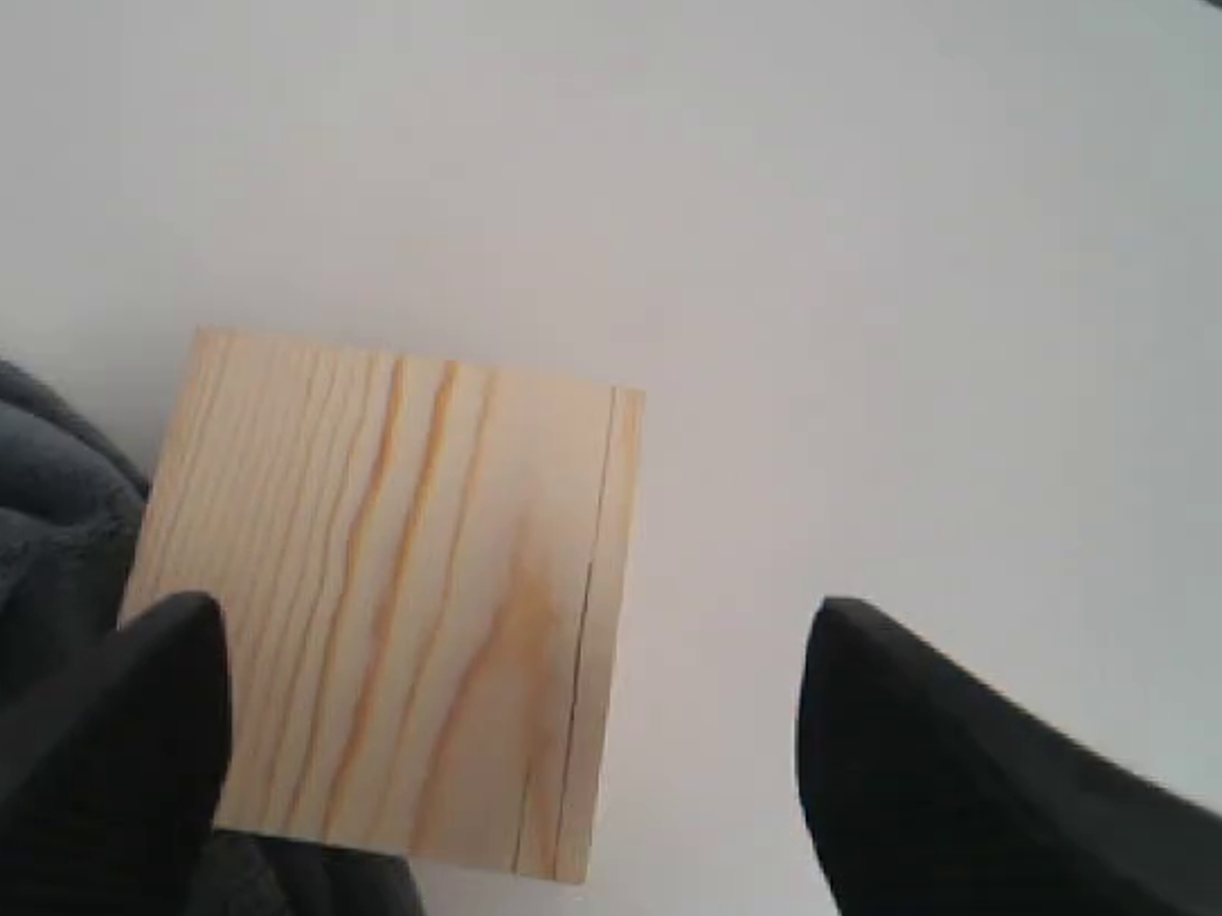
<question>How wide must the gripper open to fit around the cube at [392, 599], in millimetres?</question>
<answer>That'd be about 73 millimetres.</answer>
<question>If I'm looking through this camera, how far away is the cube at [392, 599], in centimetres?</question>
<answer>Its depth is about 16.5 centimetres.</answer>
